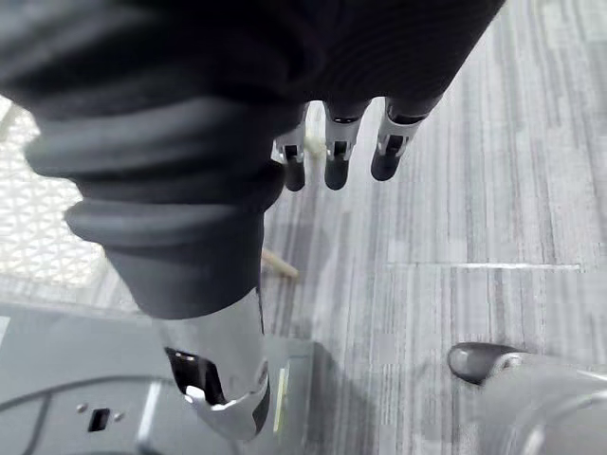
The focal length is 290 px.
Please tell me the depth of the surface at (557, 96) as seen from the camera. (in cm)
Close to 57.5 centimeters.

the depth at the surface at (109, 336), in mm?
Estimated at 225 millimeters.

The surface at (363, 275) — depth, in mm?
Maybe 612 millimeters.

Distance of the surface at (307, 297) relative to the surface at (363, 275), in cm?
It's about 13.4 centimeters.

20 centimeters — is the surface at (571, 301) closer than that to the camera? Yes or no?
no

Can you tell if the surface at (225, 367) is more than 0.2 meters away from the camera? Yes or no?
no

